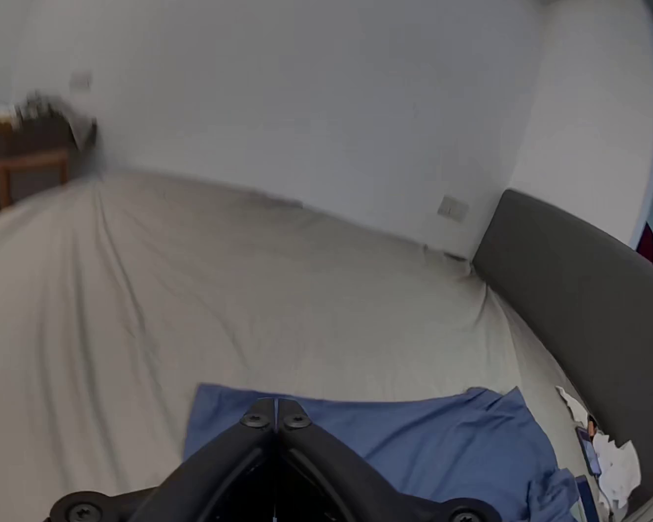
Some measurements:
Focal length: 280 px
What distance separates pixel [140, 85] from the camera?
102.5 centimetres
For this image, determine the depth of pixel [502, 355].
65.5 centimetres
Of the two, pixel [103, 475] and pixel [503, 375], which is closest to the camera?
pixel [103, 475]
